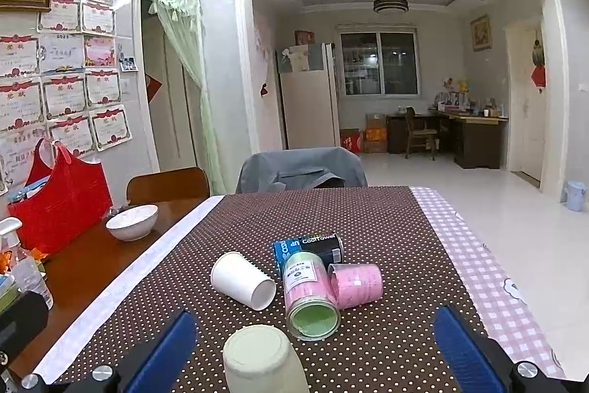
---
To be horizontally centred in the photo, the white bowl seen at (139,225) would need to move right.
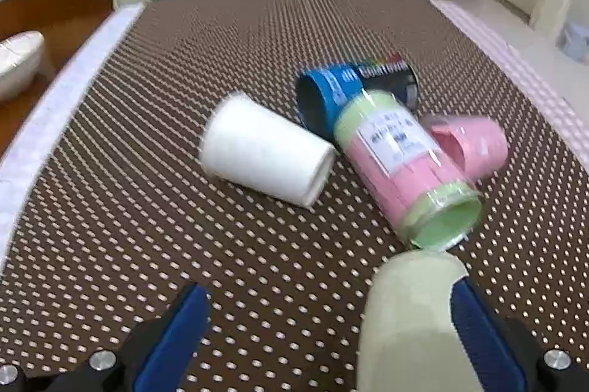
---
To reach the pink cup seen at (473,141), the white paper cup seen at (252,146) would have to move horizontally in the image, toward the right.
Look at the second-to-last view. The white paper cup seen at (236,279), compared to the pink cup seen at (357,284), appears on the left side in the image.
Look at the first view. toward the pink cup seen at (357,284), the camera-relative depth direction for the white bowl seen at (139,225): closer
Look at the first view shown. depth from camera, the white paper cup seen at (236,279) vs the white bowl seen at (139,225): closer
